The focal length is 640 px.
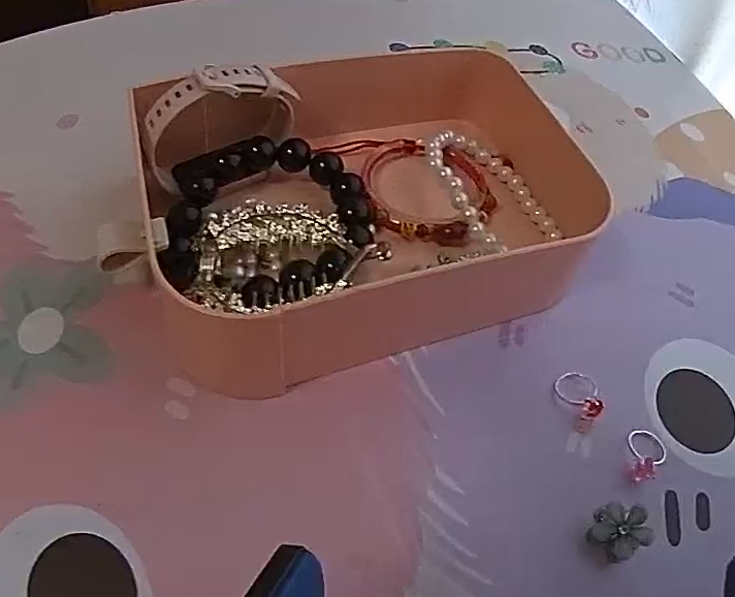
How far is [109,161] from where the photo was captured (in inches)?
11.54

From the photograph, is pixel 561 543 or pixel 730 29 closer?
pixel 561 543

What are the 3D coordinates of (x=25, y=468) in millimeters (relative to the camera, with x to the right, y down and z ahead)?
(-128, 55, 201)

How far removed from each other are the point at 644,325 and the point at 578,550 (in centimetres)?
11.3

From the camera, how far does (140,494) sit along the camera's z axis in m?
0.201

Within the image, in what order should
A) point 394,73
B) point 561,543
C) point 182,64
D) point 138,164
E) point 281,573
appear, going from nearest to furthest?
point 281,573 < point 561,543 < point 138,164 < point 394,73 < point 182,64

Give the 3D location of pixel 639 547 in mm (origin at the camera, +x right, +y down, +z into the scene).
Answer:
(96, 90, 202)

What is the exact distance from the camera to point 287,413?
22.4cm

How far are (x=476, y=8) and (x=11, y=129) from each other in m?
0.317

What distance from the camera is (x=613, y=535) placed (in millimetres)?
201

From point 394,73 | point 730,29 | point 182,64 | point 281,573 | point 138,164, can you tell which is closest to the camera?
point 281,573

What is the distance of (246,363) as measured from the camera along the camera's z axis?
0.208 m

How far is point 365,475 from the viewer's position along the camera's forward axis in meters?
0.213

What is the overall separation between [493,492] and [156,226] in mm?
159

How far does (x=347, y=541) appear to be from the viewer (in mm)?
198

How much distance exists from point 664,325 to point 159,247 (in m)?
0.218

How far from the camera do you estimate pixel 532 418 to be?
0.231 metres

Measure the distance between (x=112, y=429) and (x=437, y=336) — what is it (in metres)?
0.129

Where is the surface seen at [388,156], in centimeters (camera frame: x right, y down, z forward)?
(0.8, -6.9, 30.3)

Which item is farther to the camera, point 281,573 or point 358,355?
point 358,355

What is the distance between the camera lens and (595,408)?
23.3 cm

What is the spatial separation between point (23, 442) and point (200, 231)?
107mm

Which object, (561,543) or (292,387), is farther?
(292,387)
